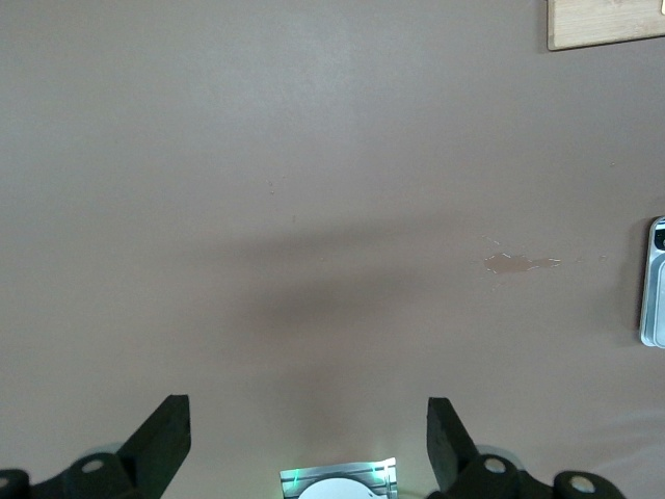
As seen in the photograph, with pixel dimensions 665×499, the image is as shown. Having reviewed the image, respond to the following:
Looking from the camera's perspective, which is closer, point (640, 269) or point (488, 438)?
point (640, 269)

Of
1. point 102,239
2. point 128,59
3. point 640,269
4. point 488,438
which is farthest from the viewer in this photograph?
point 488,438

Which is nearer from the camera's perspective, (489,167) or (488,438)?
(489,167)

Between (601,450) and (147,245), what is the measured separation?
810mm

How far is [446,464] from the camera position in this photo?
123 millimetres

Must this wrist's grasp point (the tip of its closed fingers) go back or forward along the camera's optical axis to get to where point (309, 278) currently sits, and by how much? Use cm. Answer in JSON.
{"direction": "forward", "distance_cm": 42.0}

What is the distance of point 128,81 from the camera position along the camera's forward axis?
0.505m

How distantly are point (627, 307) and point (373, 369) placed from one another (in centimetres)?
40.1

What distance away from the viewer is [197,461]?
66.5 centimetres

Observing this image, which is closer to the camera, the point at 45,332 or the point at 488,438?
the point at 45,332

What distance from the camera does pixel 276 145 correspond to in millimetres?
532

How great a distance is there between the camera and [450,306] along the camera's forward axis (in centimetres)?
60.4

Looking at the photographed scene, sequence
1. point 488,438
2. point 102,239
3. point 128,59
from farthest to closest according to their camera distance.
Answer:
point 488,438, point 102,239, point 128,59

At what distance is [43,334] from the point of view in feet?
1.951

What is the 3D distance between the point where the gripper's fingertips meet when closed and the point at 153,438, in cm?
6.3

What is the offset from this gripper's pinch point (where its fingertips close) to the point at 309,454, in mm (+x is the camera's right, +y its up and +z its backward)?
(-34, -273, -505)

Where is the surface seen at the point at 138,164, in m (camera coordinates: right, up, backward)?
(-0.262, 0.119, -0.533)

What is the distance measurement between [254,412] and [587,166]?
0.615 meters

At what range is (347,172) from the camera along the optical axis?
54.5cm

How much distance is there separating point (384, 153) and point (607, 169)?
313mm

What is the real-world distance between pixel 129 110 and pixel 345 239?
32.9 centimetres

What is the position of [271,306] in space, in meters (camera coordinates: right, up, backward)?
(-0.094, -0.077, -0.594)

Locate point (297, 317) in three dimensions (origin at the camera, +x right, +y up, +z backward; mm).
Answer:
(-57, -95, -600)

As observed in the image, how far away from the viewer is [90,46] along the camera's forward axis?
49.3cm

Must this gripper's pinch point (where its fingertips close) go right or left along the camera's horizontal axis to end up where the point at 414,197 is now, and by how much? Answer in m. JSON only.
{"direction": "right", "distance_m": 0.119}

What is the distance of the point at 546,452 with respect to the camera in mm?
683

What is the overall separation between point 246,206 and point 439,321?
330 millimetres
